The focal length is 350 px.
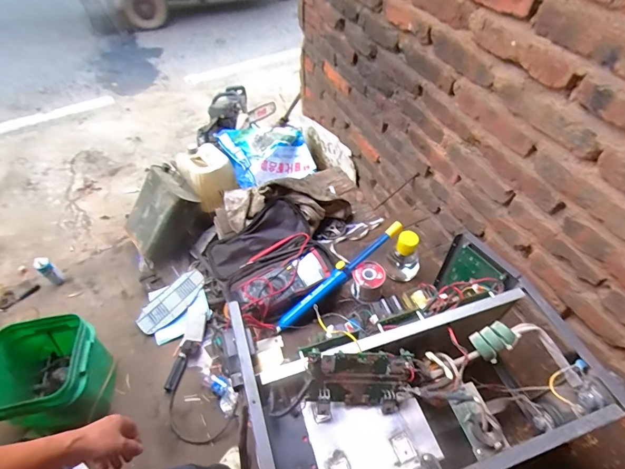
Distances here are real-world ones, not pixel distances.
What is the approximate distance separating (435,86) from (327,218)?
17.41 inches

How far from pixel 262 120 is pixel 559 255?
2089 mm

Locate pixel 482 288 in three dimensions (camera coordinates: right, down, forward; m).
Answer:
(0.274, 0.087, 0.564)

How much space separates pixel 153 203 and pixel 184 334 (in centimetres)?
63.6

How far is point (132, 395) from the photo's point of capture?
143.9cm

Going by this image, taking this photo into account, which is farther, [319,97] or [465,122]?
[319,97]

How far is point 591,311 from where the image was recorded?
2.309 ft

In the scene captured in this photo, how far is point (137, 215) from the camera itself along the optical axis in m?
1.80

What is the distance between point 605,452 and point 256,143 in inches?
61.89

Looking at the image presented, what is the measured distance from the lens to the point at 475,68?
77.4 cm

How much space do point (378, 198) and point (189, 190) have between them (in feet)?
3.04

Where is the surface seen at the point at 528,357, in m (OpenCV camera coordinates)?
(0.398, 0.226, 0.646)

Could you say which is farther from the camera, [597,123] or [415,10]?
[415,10]

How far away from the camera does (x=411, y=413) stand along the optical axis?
1.498 ft

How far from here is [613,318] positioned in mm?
666

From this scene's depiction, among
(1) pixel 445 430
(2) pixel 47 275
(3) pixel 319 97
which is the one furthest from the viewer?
(2) pixel 47 275

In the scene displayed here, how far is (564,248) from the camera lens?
71.7cm

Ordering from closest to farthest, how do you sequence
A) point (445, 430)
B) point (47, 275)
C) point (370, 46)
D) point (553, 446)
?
point (553, 446)
point (445, 430)
point (370, 46)
point (47, 275)

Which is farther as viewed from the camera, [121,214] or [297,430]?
[121,214]

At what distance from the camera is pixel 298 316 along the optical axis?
691 mm

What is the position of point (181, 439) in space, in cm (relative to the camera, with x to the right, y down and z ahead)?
(-49.1, 76.6, 131.1)

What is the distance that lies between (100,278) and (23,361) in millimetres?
516

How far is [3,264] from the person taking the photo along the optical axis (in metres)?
2.03
